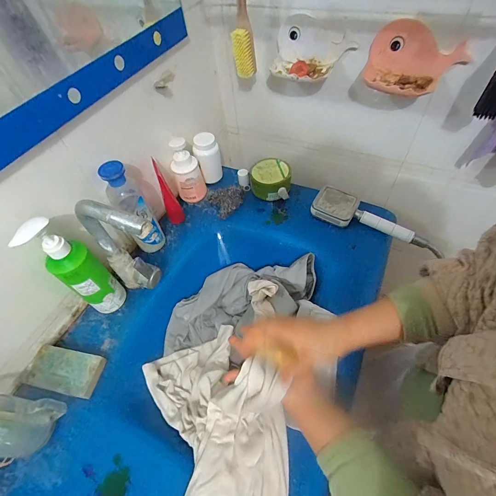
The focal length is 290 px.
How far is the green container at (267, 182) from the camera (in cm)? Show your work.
Endpoints: (270, 158), (270, 201)
Actual size ~ 11.2 cm
Size in pixels = 201 - 158 = 43 px
Distance from the camera = focal length * actual size / size in pixels = 290 * 11.2 / 43 = 75.5 cm
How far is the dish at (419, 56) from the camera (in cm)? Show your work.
Endpoints: (367, 57), (472, 57)
Actual size ~ 18.6 cm
Size in pixels = 472 - 367 = 105 px
Distance from the camera = focal length * actual size / size in pixels = 290 * 18.6 / 105 = 51.4 cm
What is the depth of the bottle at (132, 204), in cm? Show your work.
Endpoints: (103, 163), (159, 250)
Actual size ~ 21.4 cm
Size in pixels = sqrt((159 - 103)**2 + (250 - 163)**2) = 103 px
Distance from the camera = focal length * actual size / size in pixels = 290 * 21.4 / 103 = 60.3 cm
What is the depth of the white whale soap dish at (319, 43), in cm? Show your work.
Endpoints: (288, 16), (356, 50)
Actual size ~ 15.3 cm
Size in pixels = sqrt((356 - 288)**2 + (50 - 16)**2) = 76 px
Distance from the camera = focal length * actual size / size in pixels = 290 * 15.3 / 76 = 58.4 cm
